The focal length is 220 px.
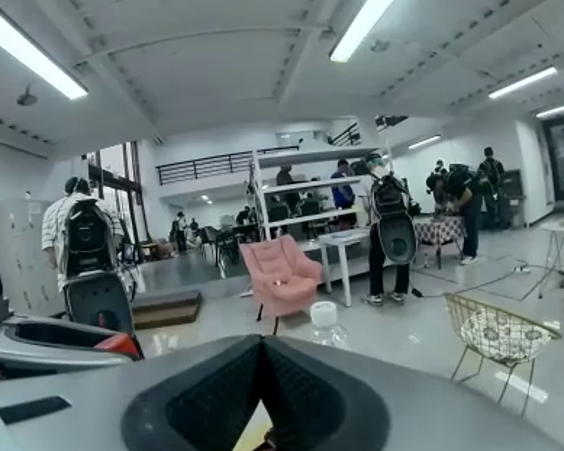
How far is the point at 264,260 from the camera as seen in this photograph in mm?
2350

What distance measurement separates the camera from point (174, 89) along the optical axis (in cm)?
236.7

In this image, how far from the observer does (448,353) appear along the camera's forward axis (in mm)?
1252

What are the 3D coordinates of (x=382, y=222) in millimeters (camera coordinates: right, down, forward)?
(935, -29, 1981)

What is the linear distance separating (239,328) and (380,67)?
12.564ft

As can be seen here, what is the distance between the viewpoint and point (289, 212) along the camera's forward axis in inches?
111.61

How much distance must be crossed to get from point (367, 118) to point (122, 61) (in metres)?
3.619

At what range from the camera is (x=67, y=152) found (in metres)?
2.569

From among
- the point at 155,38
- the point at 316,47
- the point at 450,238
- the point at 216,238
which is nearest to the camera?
the point at 155,38

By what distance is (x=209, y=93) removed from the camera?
269.2 centimetres

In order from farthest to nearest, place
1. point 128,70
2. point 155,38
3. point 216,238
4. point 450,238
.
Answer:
point 216,238, point 450,238, point 128,70, point 155,38

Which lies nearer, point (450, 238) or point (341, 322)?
point (341, 322)

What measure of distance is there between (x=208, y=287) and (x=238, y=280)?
498mm

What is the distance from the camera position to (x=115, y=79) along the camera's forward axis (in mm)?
1605

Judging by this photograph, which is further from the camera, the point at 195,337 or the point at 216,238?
the point at 216,238

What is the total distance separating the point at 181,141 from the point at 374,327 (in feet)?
17.208

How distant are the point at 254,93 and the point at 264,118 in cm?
41.4

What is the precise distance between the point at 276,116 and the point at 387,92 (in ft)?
6.616

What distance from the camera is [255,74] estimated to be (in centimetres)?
249.5

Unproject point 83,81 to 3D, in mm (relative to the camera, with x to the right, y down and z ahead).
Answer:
(-2125, -1611, 1587)

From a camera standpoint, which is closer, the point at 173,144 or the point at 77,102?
the point at 77,102

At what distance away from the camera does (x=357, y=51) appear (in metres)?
2.236

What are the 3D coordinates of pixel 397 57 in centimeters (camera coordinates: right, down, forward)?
(158.0, -221.7, 235.9)
